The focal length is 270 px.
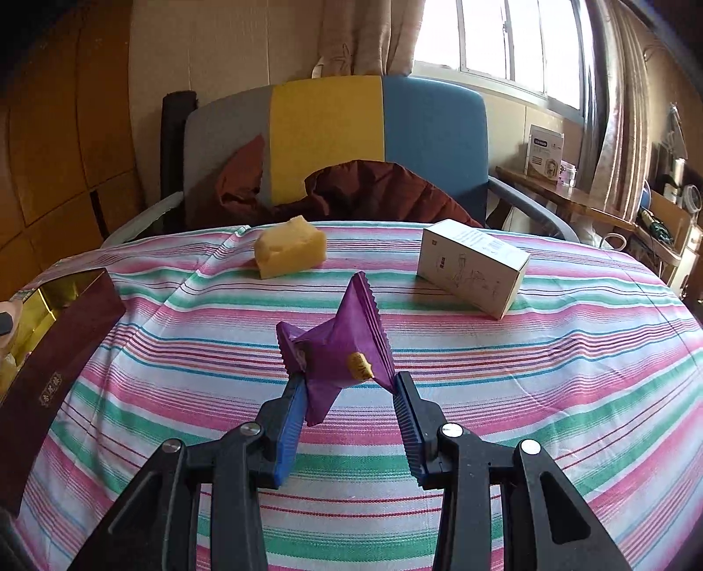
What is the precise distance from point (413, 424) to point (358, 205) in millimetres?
498

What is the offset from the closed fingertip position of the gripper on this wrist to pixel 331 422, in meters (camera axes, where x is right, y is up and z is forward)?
(-0.011, -0.028, 0.013)

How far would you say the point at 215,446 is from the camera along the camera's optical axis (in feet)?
0.23

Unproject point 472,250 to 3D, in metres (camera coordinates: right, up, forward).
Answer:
(0.104, 0.048, 0.209)

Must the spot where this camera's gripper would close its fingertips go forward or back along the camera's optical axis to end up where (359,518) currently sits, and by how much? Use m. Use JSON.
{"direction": "back", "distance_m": 0.031}

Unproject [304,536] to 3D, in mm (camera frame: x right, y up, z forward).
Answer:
(-21, -105, 89)

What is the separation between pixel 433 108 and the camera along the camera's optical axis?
2.271ft

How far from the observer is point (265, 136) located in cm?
74.8

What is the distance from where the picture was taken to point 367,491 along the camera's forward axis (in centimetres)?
10.9

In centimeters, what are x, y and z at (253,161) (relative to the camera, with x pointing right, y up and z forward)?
(-30.7, 46.3, 73.3)

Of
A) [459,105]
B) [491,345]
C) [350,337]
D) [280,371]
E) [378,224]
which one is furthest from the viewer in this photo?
[459,105]

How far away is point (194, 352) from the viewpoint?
0.589ft

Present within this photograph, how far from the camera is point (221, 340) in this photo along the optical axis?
0.19 meters

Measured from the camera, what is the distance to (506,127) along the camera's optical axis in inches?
35.37

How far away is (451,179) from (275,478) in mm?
941

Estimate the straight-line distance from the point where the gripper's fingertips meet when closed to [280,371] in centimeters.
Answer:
6.2

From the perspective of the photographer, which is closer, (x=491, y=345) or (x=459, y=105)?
(x=491, y=345)

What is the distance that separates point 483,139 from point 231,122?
0.90m

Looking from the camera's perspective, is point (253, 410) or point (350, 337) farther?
point (253, 410)

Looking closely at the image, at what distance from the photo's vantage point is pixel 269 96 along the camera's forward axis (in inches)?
27.49

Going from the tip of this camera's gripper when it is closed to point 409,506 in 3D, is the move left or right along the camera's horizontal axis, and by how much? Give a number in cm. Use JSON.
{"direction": "right", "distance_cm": 2.8}

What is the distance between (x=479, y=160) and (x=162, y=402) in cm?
101.7

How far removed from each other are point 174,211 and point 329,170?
780mm

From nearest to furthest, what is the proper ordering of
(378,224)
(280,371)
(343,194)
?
(280,371), (378,224), (343,194)

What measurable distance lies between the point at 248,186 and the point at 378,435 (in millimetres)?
804

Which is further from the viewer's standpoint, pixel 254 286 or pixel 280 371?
pixel 254 286

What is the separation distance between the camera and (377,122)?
0.72 m
